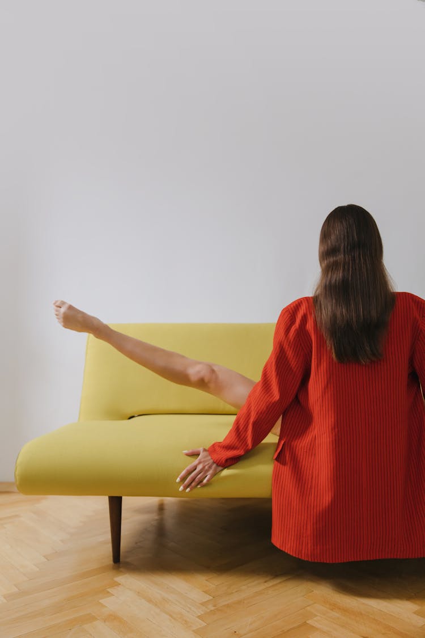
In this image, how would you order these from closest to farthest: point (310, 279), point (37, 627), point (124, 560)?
point (37, 627) → point (124, 560) → point (310, 279)

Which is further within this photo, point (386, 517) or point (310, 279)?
point (310, 279)

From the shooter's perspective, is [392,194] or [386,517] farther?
[392,194]

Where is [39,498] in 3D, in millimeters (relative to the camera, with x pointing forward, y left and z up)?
(2543, 788, -821)

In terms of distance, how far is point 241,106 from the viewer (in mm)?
2912

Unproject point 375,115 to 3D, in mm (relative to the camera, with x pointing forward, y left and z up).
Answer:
(2943, -861, 1076)

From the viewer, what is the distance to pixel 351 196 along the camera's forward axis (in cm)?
290

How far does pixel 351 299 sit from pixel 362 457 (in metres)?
0.43

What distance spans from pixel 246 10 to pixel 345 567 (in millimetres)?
2698

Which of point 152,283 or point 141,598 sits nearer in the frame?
point 141,598

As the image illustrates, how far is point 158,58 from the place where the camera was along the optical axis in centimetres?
290

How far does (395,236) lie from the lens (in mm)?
2904

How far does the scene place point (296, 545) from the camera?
152 cm

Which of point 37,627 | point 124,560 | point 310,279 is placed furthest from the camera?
point 310,279

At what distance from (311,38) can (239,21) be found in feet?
1.30

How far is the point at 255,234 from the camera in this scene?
9.39 ft

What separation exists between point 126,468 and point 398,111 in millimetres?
2407

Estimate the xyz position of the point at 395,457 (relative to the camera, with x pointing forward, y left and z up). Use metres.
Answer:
(1.51, -0.50, -0.37)

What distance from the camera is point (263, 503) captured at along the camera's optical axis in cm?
249

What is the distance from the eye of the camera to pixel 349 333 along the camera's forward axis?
1484 millimetres

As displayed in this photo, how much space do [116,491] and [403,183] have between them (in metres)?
2.22

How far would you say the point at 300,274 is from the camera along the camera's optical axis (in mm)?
2852

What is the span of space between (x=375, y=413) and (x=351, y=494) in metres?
0.23
